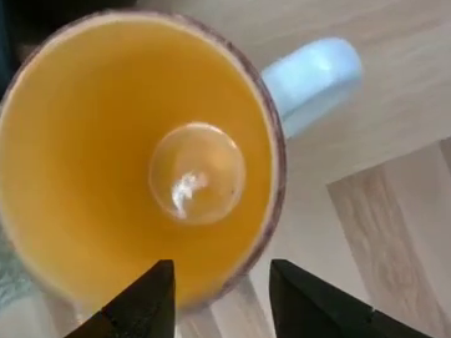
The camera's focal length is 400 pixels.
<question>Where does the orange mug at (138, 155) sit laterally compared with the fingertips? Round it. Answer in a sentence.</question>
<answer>With respect to the gripper tips, the lateral displacement of the orange mug at (138, 155) is 1 inch left.</answer>
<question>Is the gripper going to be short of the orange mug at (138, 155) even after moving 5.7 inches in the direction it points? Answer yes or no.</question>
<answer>no</answer>
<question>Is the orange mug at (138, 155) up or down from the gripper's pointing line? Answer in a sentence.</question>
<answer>To aim directly at the orange mug at (138, 155), the end effector must shift, in its own frame, up.</answer>
